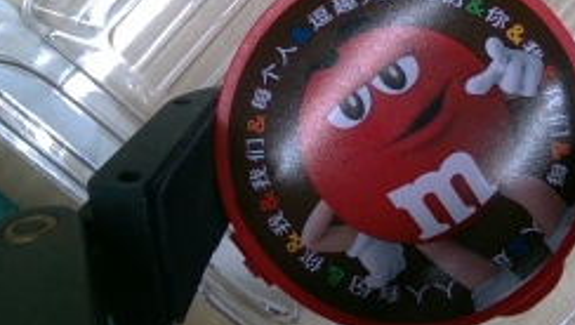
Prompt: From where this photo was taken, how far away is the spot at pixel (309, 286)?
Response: 87 mm

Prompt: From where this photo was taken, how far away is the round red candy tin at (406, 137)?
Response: 82 mm

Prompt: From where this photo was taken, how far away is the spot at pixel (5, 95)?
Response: 172 mm

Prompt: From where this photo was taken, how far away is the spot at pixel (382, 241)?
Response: 84 mm

